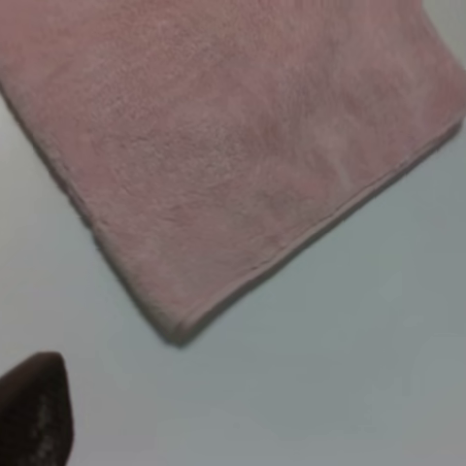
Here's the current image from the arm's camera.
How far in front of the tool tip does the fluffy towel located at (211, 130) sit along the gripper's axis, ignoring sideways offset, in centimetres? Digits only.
24.2
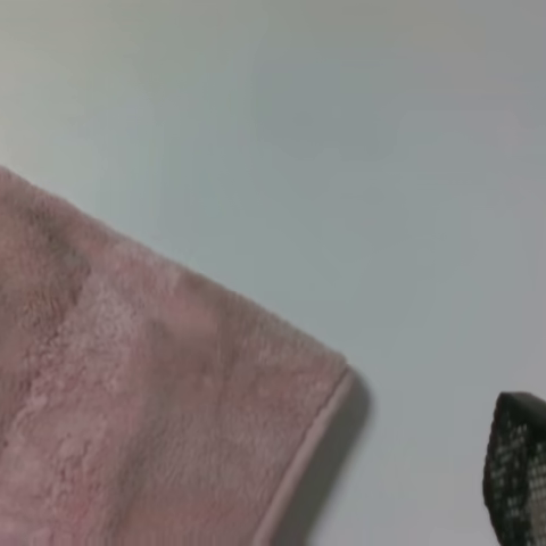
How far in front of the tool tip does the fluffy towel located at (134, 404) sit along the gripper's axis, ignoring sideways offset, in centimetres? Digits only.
11.6
